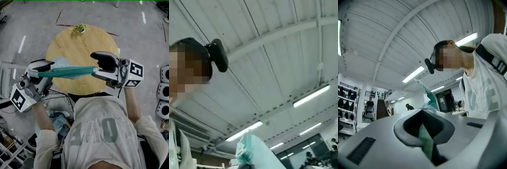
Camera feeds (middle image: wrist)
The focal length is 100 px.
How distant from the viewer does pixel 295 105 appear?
7.690 ft

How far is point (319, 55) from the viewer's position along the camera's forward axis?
6.767 ft

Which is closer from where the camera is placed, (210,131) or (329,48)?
(329,48)

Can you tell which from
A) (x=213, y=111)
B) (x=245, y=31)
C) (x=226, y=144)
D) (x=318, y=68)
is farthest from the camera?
(x=226, y=144)

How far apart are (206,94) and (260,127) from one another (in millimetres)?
2105

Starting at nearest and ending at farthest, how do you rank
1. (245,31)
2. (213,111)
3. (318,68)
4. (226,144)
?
1. (245,31)
2. (318,68)
3. (213,111)
4. (226,144)

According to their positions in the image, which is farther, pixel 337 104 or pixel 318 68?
pixel 337 104

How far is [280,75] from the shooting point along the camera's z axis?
2214mm

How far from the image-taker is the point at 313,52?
2006mm

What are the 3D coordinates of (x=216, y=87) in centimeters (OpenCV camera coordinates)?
(-75.0, 2.9, 204.1)

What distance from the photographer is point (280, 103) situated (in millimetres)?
2748

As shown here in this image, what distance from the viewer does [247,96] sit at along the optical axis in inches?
92.38

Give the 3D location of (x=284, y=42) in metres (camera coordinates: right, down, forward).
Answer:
(0.539, -0.809, 1.811)

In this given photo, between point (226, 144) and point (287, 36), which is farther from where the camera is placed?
point (226, 144)

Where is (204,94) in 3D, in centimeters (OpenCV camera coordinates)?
(-103.7, 15.7, 205.2)

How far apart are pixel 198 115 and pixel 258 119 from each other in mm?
1684

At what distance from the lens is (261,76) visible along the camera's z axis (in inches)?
83.97

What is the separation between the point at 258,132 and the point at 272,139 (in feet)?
4.20

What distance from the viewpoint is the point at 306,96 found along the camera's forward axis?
7.391 ft

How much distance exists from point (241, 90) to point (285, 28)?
4.768 feet

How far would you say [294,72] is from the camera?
2.23 meters

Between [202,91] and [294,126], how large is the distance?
3792 mm

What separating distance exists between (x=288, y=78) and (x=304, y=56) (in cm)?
62.9
